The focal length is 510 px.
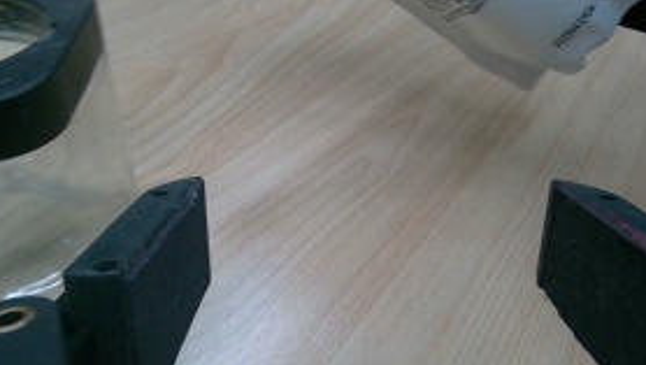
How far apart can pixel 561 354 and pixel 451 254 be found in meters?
0.05

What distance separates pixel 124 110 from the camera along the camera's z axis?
24.7 cm

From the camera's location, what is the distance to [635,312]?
0.07 meters

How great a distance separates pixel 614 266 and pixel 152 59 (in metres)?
0.27

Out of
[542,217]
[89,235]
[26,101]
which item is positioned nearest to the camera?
[26,101]

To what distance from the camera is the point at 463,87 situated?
291 mm

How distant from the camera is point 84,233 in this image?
0.18 m

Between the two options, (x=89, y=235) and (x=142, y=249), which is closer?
(x=142, y=249)

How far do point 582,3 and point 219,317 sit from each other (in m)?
0.17

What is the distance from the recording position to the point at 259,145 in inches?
9.20

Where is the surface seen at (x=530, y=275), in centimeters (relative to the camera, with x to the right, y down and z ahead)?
(7.7, 3.5, 18.6)

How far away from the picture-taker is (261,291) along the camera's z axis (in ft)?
0.56

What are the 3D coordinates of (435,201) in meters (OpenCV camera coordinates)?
(0.048, 0.008, 0.214)

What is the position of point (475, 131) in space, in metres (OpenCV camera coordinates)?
(0.078, -0.026, 0.257)

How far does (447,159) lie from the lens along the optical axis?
23.7 cm

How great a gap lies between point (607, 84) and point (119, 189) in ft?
0.94

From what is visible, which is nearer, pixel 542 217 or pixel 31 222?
pixel 31 222

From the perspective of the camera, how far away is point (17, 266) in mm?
172

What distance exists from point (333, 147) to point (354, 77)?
0.07m

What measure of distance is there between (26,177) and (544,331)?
205 mm

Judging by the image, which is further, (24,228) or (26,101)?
(24,228)

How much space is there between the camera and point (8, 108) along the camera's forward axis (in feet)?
0.34

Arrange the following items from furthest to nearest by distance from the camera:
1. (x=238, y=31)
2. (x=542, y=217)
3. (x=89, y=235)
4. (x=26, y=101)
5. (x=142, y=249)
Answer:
(x=238, y=31) → (x=542, y=217) → (x=89, y=235) → (x=26, y=101) → (x=142, y=249)
